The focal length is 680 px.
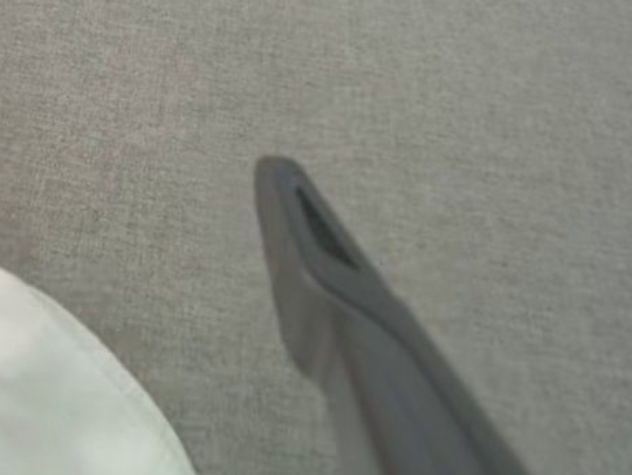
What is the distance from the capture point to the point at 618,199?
0.246 metres

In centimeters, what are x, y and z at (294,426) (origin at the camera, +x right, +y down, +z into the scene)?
(-0.6, 4.5, 17.3)

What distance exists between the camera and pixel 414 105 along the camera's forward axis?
0.793 ft

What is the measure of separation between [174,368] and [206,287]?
0.024m

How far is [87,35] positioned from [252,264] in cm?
9.9

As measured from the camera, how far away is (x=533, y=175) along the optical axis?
0.240 meters

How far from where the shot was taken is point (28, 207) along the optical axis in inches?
6.88

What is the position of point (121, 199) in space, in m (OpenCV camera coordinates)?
(-0.054, -0.010, 0.186)

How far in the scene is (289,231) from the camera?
0.307 feet

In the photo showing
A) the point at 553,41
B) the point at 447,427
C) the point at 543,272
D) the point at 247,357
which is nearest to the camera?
the point at 447,427

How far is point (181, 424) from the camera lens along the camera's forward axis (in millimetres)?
163

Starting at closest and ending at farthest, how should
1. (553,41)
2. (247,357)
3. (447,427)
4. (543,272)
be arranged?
(447,427), (247,357), (543,272), (553,41)

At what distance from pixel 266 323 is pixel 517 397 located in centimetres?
6.5

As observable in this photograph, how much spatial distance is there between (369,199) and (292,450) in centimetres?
7.8

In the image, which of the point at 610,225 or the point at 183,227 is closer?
the point at 183,227

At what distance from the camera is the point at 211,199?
0.642ft

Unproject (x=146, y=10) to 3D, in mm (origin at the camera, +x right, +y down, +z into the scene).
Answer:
(-59, -81, 229)

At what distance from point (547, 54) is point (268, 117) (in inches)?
4.72

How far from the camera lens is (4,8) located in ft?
0.686

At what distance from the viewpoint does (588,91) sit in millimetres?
271

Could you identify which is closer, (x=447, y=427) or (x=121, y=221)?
(x=447, y=427)

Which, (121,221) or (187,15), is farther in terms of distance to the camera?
(187,15)

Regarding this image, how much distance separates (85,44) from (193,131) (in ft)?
0.166
